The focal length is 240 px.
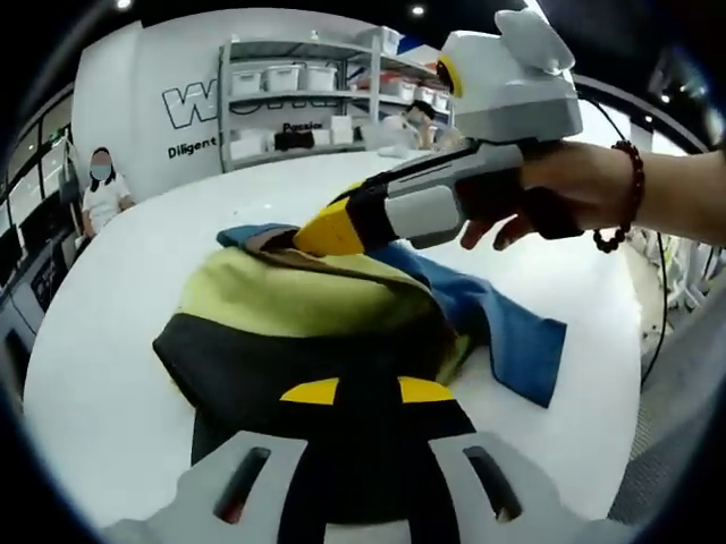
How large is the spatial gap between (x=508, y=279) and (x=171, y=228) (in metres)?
0.547

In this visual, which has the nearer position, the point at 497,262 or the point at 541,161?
the point at 541,161

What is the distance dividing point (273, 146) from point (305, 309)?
211.9 cm

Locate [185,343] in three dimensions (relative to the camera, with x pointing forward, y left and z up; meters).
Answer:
(0.087, 0.087, -0.035)

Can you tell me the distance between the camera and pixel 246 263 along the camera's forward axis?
122mm

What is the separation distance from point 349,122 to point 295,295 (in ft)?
8.281

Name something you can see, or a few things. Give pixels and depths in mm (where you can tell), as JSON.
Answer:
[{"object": "bead bracelet", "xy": [638, 181]}, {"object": "white table", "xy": [136, 374]}, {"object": "garment", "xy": [340, 329], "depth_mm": 133}]

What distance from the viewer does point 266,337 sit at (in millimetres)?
118

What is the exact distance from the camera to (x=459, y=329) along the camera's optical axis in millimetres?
163

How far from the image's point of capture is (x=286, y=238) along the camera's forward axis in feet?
0.451

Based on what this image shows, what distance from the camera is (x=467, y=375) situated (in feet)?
0.463

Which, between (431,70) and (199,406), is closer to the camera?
(199,406)

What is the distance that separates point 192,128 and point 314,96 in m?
1.395

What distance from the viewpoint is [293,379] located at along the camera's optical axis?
10.1 cm

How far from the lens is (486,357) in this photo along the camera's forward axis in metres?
0.152

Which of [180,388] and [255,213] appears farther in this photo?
[255,213]

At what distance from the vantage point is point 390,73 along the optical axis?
2556 mm

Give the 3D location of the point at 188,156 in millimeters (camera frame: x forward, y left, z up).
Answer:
(1663, 1755, 1122)
